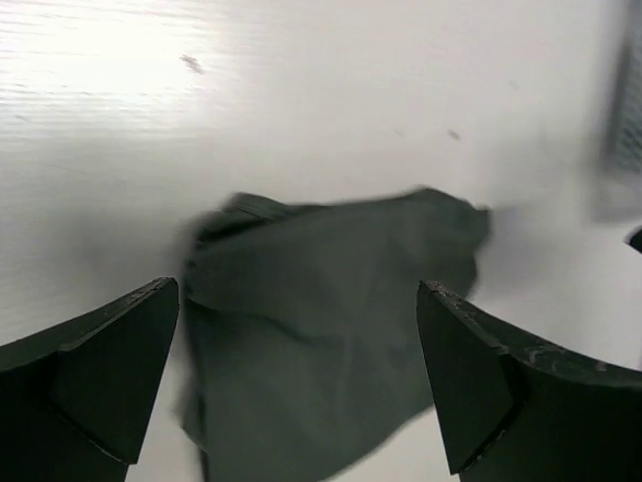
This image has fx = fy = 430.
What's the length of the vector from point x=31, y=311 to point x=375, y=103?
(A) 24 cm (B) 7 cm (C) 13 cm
(A) 24 cm
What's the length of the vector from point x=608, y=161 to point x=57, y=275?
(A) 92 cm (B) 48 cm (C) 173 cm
(B) 48 cm
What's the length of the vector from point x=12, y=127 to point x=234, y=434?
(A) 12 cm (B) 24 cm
(B) 24 cm
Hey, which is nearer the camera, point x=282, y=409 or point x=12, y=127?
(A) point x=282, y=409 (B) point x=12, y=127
(B) point x=12, y=127
